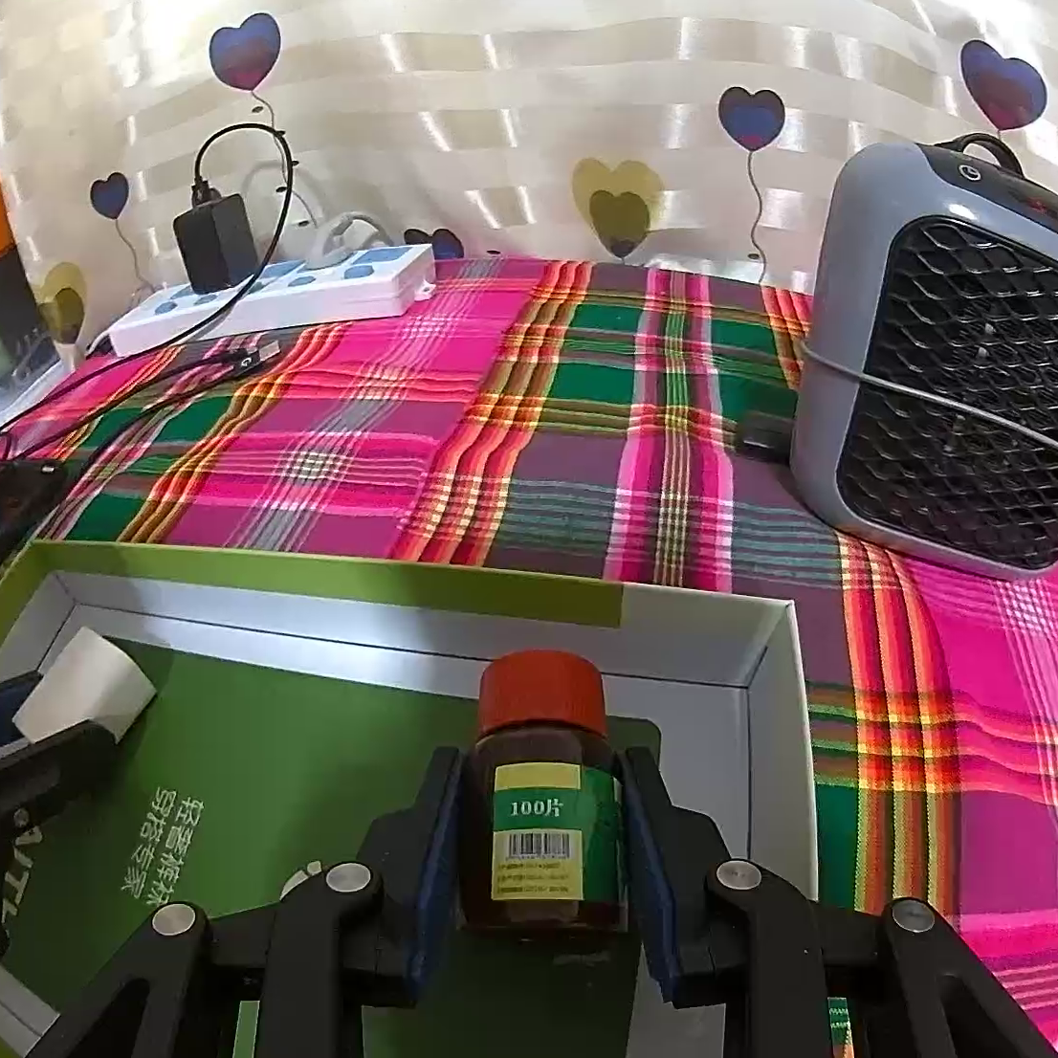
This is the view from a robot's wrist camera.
### Moving your eyes upward from the bottom of the picture, which do you hit first: the grey fan heater at (x=983, y=326) or the bottle at (x=542, y=793)?
The bottle

### A tight bounding box around the bottle at (x=542, y=793) must grow to also include the grey fan heater at (x=983, y=326). Which side edge has to be pushed outward, the left or right one?
Right

### To separate the grey fan heater at (x=983, y=326) from the bottle at (x=542, y=793) by inserting the gripper between them, on which side of the bottle at (x=542, y=793) does it enter in the image, left or right?
Right

